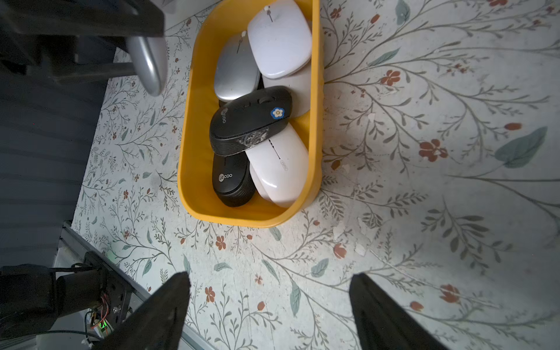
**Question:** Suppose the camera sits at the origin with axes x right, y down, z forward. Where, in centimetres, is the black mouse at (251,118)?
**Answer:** (-1.9, -4.7, 18.6)

